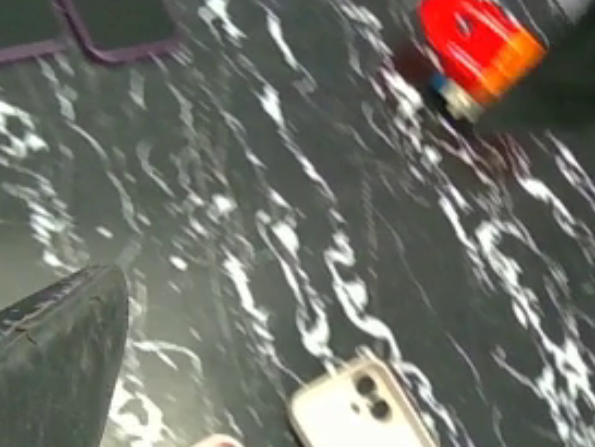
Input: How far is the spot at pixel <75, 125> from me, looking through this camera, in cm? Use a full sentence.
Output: From the lens, the spot at pixel <75, 125> is about 57 cm away.
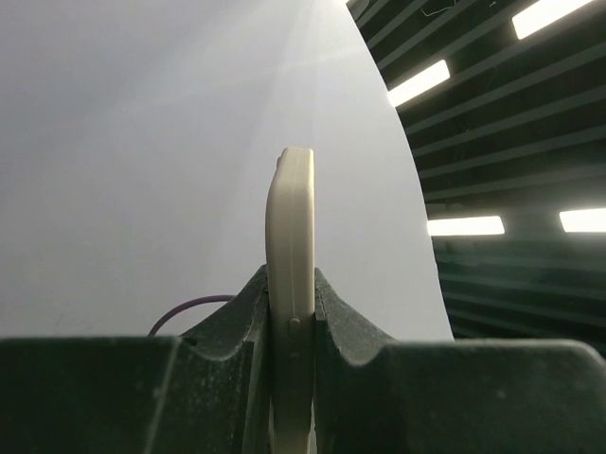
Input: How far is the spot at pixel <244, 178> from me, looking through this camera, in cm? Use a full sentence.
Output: From the lens, the spot at pixel <244, 178> is about 72 cm away.
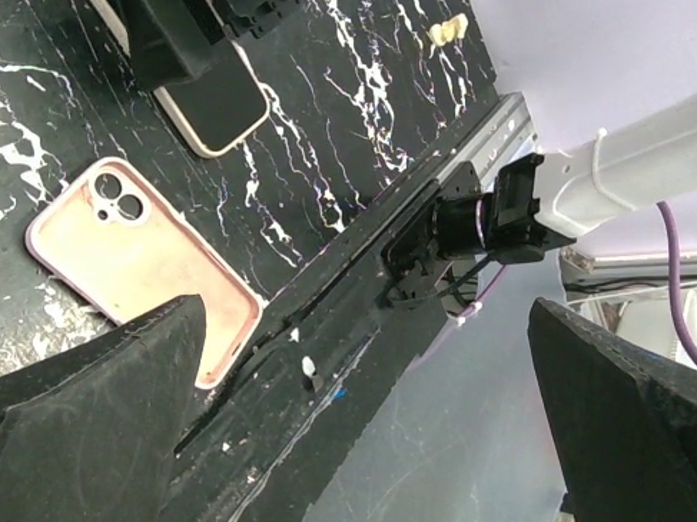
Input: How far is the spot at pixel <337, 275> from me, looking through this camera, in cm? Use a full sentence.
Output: From the lens, the spot at pixel <337, 275> is about 49 cm away.
